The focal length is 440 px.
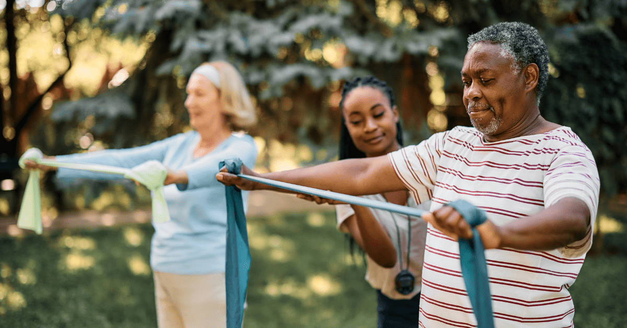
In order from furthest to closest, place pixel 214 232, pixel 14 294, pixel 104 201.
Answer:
pixel 104 201 > pixel 14 294 > pixel 214 232

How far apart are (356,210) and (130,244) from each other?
6.94 m

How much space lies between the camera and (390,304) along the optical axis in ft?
7.22

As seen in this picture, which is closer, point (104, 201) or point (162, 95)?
point (162, 95)

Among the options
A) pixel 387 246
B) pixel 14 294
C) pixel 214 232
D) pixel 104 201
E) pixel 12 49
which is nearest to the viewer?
pixel 387 246

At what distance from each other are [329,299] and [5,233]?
6.56m

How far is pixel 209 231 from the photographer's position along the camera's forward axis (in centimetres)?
256

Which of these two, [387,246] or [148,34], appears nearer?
[387,246]

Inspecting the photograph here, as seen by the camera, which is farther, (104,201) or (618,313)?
(104,201)

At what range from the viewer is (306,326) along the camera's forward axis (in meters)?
4.85

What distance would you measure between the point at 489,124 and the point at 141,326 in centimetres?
472

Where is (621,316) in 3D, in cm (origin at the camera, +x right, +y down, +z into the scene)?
(349, 173, 500)

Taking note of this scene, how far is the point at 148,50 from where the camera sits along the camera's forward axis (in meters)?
5.16

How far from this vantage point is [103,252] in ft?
24.6

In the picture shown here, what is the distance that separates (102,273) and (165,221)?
4.82m

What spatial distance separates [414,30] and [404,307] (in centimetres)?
325

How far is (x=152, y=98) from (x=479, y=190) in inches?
179

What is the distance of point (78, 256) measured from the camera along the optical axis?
723cm

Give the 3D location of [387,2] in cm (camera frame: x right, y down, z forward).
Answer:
(84, -183, 498)

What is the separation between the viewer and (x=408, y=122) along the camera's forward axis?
5.08m

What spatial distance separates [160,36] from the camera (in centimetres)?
501

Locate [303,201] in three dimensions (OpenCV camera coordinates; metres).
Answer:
(-0.23, 0.88, 10.34)

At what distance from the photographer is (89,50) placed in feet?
23.3
